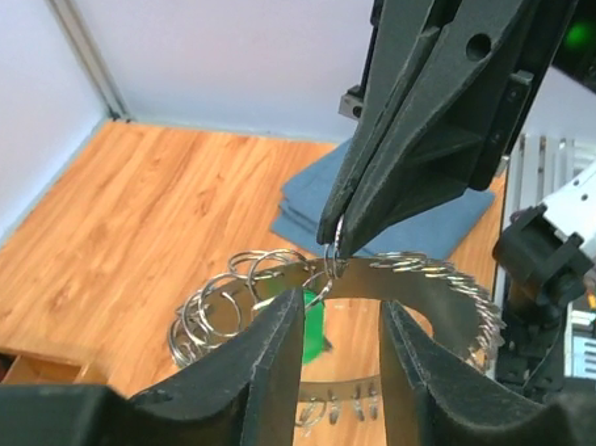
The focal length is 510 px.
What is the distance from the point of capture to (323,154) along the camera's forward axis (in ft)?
2.694

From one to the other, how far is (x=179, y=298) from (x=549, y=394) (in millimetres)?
458

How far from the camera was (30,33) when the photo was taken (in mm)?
838

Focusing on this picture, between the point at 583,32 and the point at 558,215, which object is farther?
the point at 558,215

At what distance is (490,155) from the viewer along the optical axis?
0.671 ft

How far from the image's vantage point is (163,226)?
0.773m

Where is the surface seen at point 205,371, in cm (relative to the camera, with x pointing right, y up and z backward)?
(-1.5, -2.5, -8.7)

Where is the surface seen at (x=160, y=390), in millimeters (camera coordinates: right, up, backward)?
(-20, -25, -77)

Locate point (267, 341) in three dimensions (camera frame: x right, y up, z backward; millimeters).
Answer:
(-6, -24, -102)

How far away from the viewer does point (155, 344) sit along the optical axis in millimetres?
639

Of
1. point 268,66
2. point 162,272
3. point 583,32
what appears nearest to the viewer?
point 583,32

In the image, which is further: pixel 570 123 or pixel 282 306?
pixel 570 123

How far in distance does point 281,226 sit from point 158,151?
0.296m

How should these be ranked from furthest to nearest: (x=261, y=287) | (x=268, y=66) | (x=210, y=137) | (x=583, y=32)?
(x=210, y=137)
(x=268, y=66)
(x=583, y=32)
(x=261, y=287)

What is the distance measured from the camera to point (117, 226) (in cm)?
78.8

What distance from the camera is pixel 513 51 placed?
176mm

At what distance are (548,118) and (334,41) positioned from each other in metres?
0.342

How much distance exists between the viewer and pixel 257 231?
0.734 m

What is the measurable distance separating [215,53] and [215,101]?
101 millimetres

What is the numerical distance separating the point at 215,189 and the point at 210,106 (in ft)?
0.694

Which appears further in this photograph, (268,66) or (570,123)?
(268,66)

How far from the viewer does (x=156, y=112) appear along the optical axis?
3.274ft

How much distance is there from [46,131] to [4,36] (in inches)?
6.10
